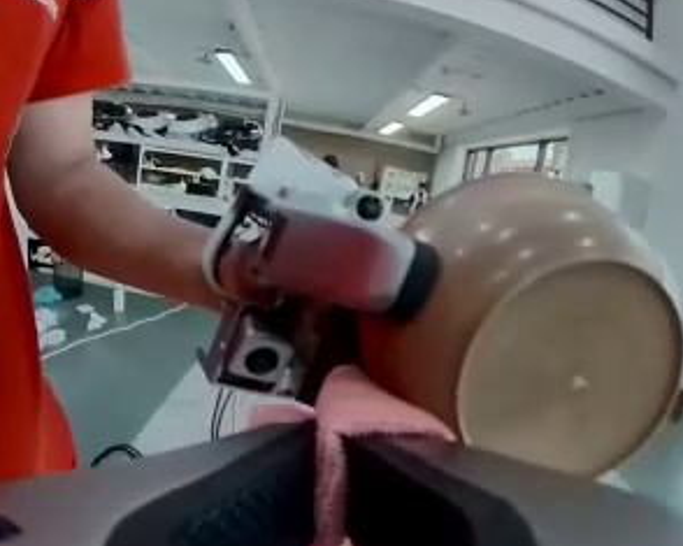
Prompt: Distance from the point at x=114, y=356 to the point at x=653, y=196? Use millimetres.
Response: around 4060 millimetres

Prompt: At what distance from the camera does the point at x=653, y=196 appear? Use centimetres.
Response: around 231.9 centimetres

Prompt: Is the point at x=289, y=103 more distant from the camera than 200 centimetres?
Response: yes

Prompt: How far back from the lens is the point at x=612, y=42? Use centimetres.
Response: around 197.5 centimetres

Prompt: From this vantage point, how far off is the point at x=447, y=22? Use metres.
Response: around 2.058 metres

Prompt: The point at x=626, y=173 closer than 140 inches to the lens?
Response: yes

